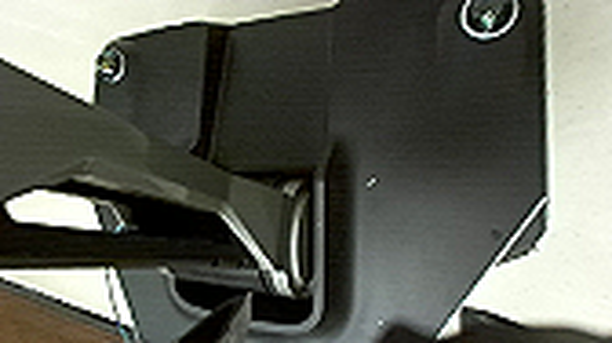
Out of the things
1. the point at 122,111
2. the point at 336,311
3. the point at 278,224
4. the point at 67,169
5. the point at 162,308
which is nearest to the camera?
the point at 67,169

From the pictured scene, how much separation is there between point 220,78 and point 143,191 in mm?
331

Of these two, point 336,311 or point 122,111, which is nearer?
point 336,311

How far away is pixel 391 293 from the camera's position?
14.05 inches

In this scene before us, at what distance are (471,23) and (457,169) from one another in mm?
157

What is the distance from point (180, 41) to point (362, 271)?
0.421 meters

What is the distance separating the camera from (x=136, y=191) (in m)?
0.211

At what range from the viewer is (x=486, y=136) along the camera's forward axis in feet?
1.144

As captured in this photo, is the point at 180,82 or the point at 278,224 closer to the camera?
the point at 278,224

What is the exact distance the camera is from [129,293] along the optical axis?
488 millimetres

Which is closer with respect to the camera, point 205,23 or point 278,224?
point 278,224

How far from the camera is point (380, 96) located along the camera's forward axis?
0.382 m

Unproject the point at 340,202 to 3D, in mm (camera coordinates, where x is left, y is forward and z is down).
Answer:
(-40, 378, 36)

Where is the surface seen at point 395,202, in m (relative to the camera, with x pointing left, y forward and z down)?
(-0.099, 0.366, 0.035)

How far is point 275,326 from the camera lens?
361 millimetres

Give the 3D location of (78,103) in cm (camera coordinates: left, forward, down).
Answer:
(12.5, 18.1, -3.7)

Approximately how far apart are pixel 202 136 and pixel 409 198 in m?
0.297

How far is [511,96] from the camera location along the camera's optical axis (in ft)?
1.125

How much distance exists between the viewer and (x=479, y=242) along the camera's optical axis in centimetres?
34.1

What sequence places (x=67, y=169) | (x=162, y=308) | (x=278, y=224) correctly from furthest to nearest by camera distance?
(x=162, y=308)
(x=278, y=224)
(x=67, y=169)

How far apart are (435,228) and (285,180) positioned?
169 millimetres

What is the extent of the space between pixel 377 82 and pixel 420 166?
4.31 inches

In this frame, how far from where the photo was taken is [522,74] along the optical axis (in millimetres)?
340
